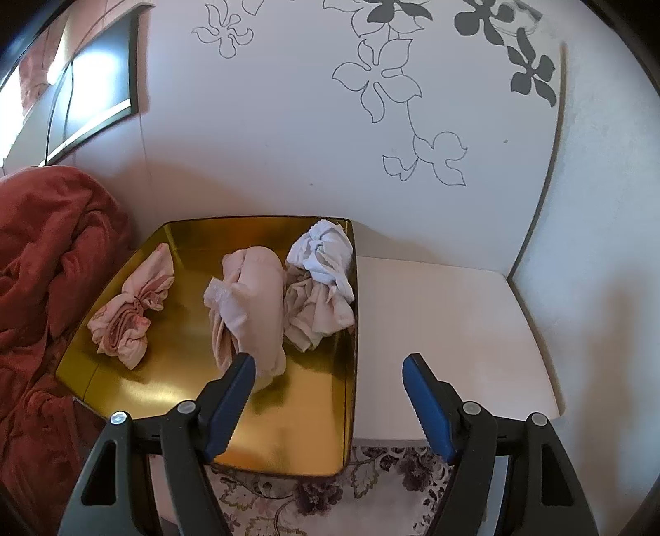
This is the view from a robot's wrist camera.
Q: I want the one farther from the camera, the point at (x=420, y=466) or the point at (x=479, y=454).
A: the point at (x=420, y=466)
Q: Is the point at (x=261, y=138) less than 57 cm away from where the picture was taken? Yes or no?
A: yes
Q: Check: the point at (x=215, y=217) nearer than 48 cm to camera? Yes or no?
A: yes
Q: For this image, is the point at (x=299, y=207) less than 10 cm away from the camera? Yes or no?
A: no
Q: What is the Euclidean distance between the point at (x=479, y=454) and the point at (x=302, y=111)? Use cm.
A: 30.8 cm
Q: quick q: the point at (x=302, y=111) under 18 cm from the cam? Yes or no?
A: no
